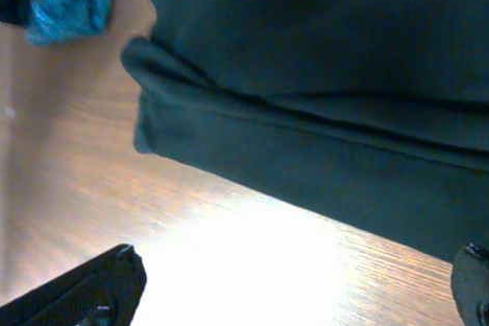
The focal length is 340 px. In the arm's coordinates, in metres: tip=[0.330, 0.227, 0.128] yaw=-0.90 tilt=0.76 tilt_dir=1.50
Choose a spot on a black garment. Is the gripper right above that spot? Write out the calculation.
Black garment: pixel (395, 86)
Going straight down, the gripper lands at: (421, 208)
Error right in the picture ≈ -0.013 m
Error up in the picture ≈ 0.073 m
Picture right, in the arm's axes = (cos(yaw), sin(yaw)) = (cos(-0.90), sin(-0.90)) = (0.622, -0.783)
Picture up, in the arm's axes = (-sin(yaw), cos(yaw)) = (0.783, 0.622)
Move = error right × picture right + error up × picture up = -0.013 × (0.622, -0.783) + 0.073 × (0.783, 0.622) = (0.049, 0.056) m
Goal = tip + move = (0.330, 0.227) + (0.049, 0.056) = (0.379, 0.283) m
Length of the move = √(0.049² + 0.056²) = 0.074 m
Lined up (within 0.02 m)? 0.074 ≥ 0.02, so no
